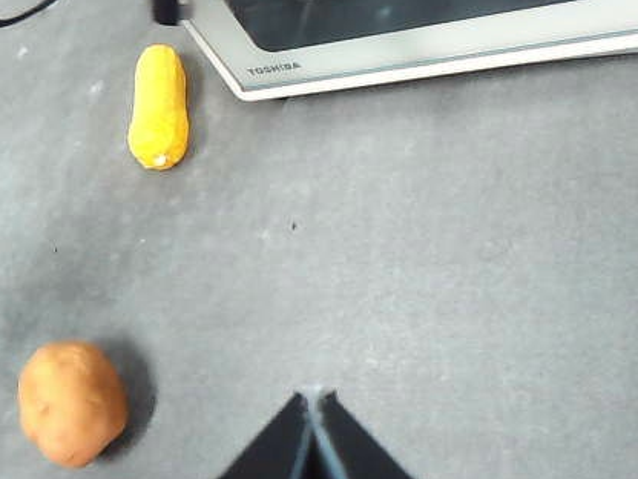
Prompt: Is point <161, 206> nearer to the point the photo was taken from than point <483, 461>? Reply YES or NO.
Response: NO.

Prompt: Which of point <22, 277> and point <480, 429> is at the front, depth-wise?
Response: point <480, 429>

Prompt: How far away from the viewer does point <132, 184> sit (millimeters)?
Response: 573

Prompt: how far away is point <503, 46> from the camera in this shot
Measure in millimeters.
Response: 448

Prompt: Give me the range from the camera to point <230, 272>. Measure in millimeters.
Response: 489

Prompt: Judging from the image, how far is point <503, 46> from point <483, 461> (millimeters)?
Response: 257

